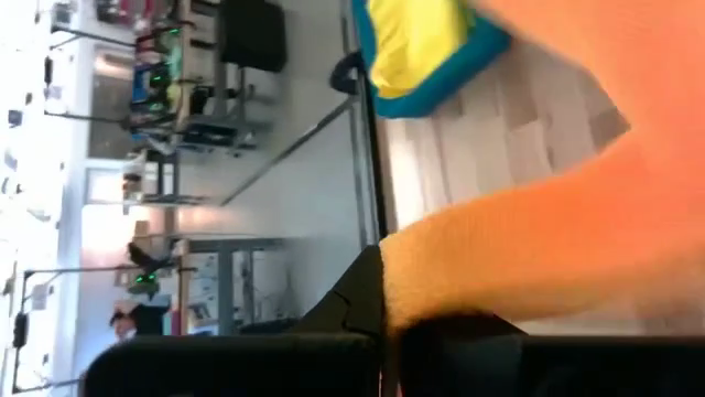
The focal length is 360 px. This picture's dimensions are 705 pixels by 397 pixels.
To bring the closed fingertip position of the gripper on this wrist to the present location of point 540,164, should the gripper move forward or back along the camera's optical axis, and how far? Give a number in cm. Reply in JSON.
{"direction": "forward", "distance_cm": 25.7}

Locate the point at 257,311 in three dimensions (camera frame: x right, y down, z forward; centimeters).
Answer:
(-84.9, 95.4, 309.0)

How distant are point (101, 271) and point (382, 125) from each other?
379.8 centimetres

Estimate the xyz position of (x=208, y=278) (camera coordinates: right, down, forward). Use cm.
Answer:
(-122.9, 64.6, 298.7)

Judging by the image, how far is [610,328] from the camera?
30.8 cm

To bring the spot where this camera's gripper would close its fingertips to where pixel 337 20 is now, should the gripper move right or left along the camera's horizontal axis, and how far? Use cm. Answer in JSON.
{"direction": "left", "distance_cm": 13.4}

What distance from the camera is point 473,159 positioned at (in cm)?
44.0

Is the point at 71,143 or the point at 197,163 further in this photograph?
the point at 197,163

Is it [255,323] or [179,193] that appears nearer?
[255,323]

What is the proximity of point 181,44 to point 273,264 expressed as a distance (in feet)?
7.13

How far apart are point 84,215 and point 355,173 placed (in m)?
2.83

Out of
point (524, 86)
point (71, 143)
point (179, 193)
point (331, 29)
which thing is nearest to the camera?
point (524, 86)

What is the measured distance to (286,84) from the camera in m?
3.30

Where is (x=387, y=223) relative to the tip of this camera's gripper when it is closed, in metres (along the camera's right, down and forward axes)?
(0.042, 0.016, 0.470)

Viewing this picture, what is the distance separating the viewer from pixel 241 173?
13.544 feet

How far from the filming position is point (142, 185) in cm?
364.6

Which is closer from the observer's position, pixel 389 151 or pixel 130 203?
pixel 389 151

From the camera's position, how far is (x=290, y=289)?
3102 mm

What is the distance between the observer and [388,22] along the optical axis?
20.66 inches

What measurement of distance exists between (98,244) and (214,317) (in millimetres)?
1492

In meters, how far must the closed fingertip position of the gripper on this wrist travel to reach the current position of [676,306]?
0.29

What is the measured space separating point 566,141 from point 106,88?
4.33 meters

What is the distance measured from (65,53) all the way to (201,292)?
8.866 ft

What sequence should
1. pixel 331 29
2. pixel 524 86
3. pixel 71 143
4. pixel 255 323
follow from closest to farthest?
pixel 524 86
pixel 331 29
pixel 255 323
pixel 71 143

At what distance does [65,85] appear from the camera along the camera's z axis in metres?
3.40

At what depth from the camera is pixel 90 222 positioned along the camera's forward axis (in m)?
3.42

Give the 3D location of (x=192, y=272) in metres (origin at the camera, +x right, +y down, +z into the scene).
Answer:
(-1.344, 0.589, 2.932)
